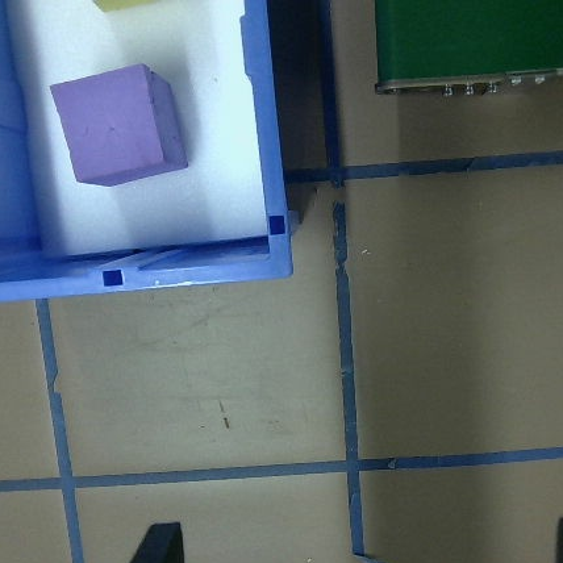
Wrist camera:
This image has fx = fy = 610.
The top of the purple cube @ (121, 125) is 0.091 m above the table.
